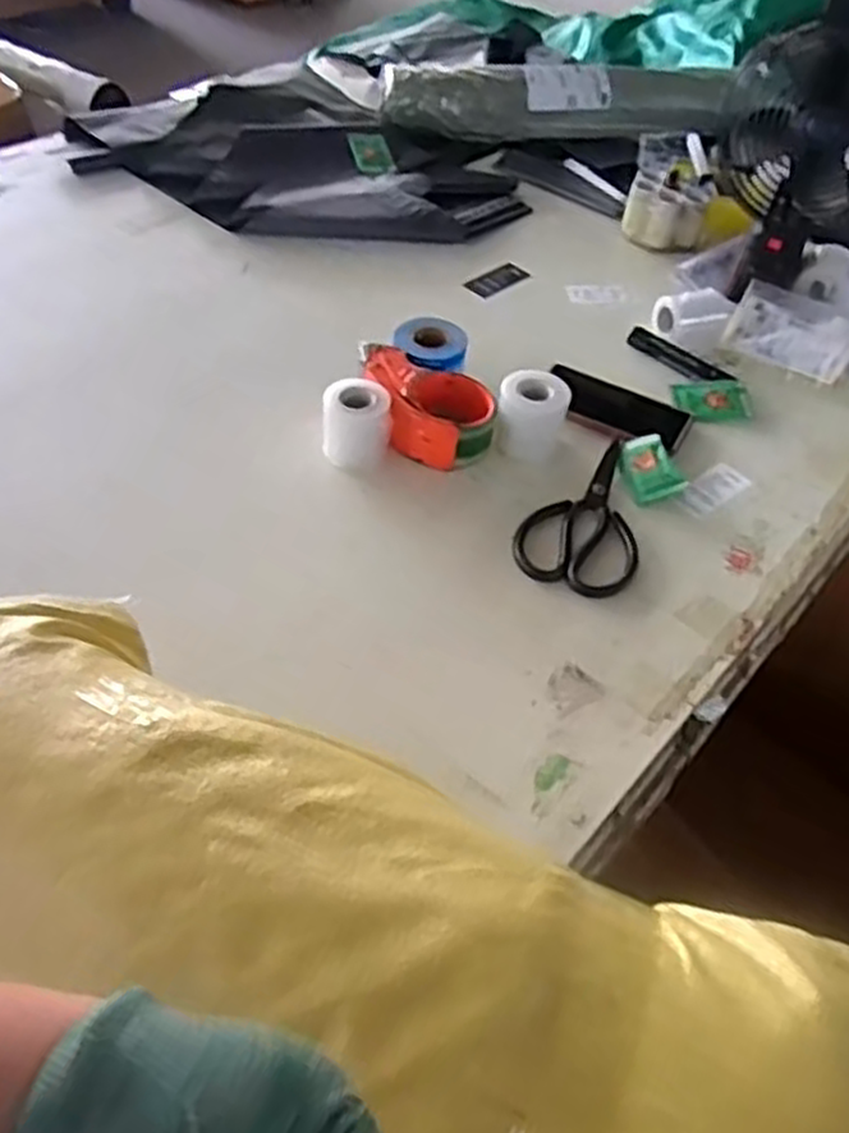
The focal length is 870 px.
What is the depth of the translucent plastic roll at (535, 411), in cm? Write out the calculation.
Edge pixels: (534, 369), (534, 462)
True size ~ 9.3 cm
Size in the image = 462 - 369 = 93 px
Depth = focal length * true size / size in the image = 870 * 9.3 / 93 = 87.0 cm
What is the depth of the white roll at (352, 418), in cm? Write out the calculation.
Edge pixels: (356, 377), (356, 471)
True size ~ 9.0 cm
Size in the image = 471 - 377 = 94 px
Depth = focal length * true size / size in the image = 870 * 9.0 / 94 = 83.3 cm
